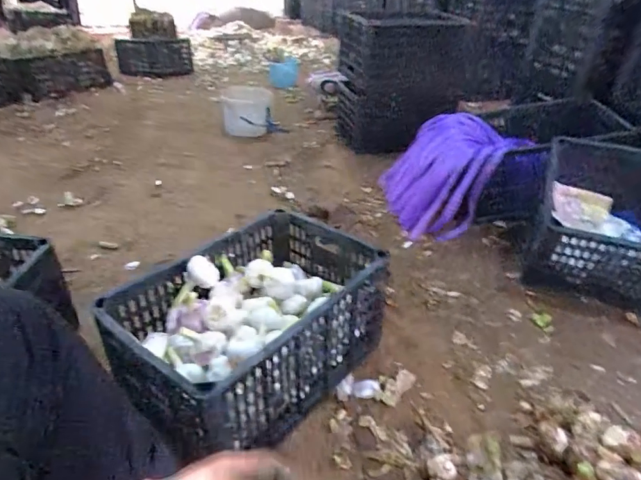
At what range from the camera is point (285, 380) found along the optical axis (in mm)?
719

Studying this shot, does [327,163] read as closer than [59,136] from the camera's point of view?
Yes

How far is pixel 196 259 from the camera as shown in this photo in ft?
2.658

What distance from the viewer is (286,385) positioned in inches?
28.84

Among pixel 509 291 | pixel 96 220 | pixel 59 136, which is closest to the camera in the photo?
pixel 509 291

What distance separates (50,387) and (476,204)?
114.4 cm

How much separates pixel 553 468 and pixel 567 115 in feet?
3.775

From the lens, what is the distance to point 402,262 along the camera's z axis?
119.9cm

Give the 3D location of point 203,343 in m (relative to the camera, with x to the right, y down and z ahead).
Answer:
(-0.194, 0.172, 0.744)

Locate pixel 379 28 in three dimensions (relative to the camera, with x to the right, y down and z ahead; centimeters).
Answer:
(21.9, -77.7, 162.6)

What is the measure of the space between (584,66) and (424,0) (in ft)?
4.311

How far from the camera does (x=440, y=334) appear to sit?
988 millimetres

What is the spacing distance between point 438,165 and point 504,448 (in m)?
0.798

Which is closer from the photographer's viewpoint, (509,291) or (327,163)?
(509,291)

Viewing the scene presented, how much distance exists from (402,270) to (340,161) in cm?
76.2

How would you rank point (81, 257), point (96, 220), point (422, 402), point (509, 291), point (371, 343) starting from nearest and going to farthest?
1. point (422, 402)
2. point (371, 343)
3. point (509, 291)
4. point (81, 257)
5. point (96, 220)

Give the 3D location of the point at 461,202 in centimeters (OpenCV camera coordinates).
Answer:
(40.8, -10.8, 128.1)

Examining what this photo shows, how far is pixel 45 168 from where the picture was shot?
1877 mm

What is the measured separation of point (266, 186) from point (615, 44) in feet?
3.967

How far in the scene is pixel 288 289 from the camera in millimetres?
855

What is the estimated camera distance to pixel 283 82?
281.5cm

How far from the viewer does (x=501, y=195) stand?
1.241 metres

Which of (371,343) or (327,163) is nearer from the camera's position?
(371,343)
